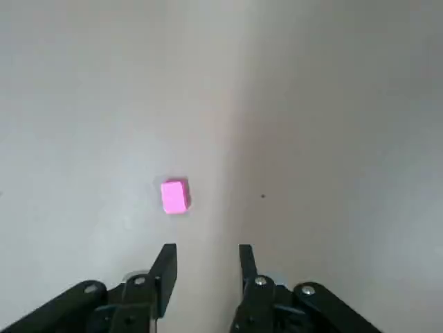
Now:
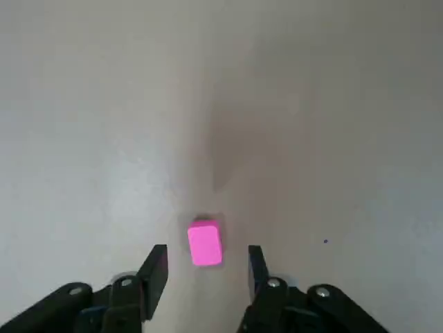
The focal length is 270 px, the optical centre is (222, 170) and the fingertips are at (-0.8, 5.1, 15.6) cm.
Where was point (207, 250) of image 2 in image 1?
[175, 200]
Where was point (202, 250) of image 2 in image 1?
[171, 201]
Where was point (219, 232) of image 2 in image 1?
[184, 187]
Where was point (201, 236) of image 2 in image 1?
[171, 190]
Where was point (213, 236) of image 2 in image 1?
[179, 190]
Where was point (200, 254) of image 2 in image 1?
[170, 204]
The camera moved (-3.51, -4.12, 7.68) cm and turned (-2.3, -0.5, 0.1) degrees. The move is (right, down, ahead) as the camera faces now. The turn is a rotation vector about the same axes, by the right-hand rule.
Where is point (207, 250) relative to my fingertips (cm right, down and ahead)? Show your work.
In image 1: (175, 200)
Lens distortion: small
Without the rotation = (175, 200) rotated by (2.3, 0.5, -0.1) degrees = (178, 189)
Disparity in y = 189 − 250 = -61 px
Pixels from centre = 189 − 170 = 19 px
Depth = (focal length × move down − pixels from centre × move ahead) / disparity = (270 × (-4.12) − 19 × 7.68) / (-61) = (-1112.4 − 145.92) / (-61) = -1258.32 / (-61) = 20.6 cm
Right of the camera = (x − centre x) × depth / focal length = (207 − 222) × 20.6 / 270 = -1.1 cm
Down from the camera = (y − centre y) × depth / focal length = (250 − 170) × 20.6 / 270 = 6.1 cm
Offset = (right, down, depth) − fingertips = (-1.1, 6.1, 20.6) − (-0.8, 5.1, 15.6) = (-0.3, 1.0, 5.0) cm
Would closing now pinch that exact spot? no
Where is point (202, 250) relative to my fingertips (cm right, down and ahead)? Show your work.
In image 1: (171, 201)
Lens distortion: small
Without the rotation = (171, 201) rotated by (2.3, 0.5, -0.1) degrees = (174, 190)
Disparity in y = 190 − 250 = -60 px
Pixels from centre = 190 − 170 = 20 px
Depth = (focal length × move down − pixels from centre × move ahead) / disparity = (270 × (-4.12) − 20 × 7.68) / (-60) = (-1112.4 − 153.6) / (-60) = -1266 / (-60) = 21.1 cm
Right of the camera = (x − centre x) × depth / focal length = (202 − 222) × 21.1 / 270 = -1.6 cm
Down from the camera = (y − centre y) × depth / focal length = (250 − 170) × 21.1 / 270 = 6.3 cm
Offset = (right, down, depth) − fingertips = (-1.6, 6.3, 21.1) − (-0.8, 5.1, 15.6) = (-0.8, 1.2, 5.5) cm
Would closing now pinch that exact spot? no
